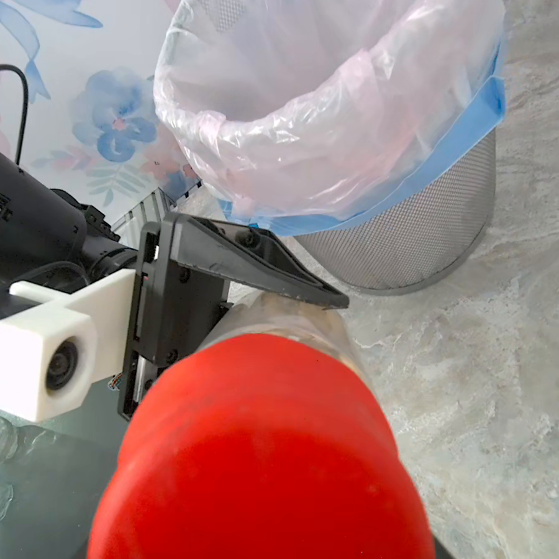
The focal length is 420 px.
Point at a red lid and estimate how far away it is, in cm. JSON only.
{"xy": [263, 554], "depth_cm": 7.3}
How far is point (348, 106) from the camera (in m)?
0.230
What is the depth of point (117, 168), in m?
0.749
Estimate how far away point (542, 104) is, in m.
0.472
